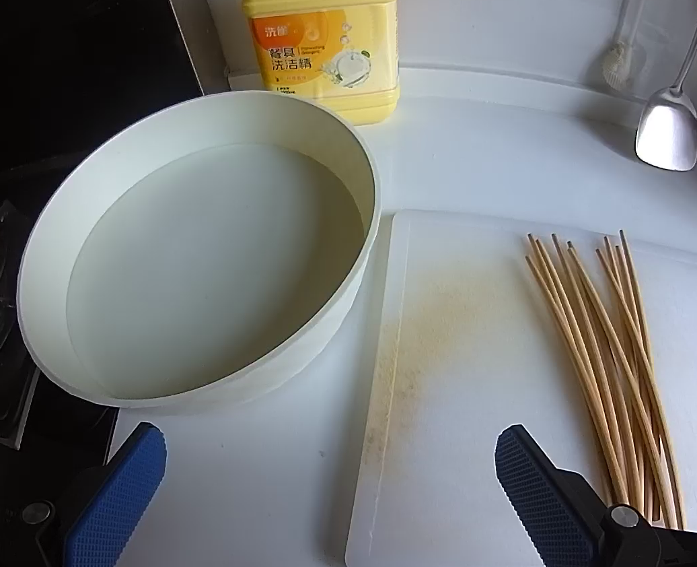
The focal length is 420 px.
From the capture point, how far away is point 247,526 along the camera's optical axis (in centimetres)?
22.3

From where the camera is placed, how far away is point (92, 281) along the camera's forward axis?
0.31 m

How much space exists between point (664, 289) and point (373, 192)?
264 millimetres

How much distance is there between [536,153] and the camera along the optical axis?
1.272 ft

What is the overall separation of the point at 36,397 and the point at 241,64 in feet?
1.40

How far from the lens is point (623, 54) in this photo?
1.117 ft

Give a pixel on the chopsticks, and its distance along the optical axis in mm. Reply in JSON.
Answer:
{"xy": [601, 366], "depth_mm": 246}

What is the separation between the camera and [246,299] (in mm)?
287

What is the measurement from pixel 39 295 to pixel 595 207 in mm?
500

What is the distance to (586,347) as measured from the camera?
0.26m

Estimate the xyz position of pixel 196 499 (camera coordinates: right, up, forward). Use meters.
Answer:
(-0.100, -0.142, 0.234)

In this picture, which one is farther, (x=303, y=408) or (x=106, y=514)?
(x=303, y=408)

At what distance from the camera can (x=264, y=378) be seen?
22.3 cm

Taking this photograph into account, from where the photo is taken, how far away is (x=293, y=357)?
22.8cm

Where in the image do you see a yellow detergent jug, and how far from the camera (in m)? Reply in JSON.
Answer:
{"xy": [325, 23], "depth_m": 0.312}

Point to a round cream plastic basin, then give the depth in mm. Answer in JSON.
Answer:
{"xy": [365, 178], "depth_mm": 287}

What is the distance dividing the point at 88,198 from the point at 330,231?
0.23 m

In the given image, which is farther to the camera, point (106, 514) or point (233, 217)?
point (233, 217)

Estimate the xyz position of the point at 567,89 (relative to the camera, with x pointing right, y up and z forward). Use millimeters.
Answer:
(262, 234, 405)
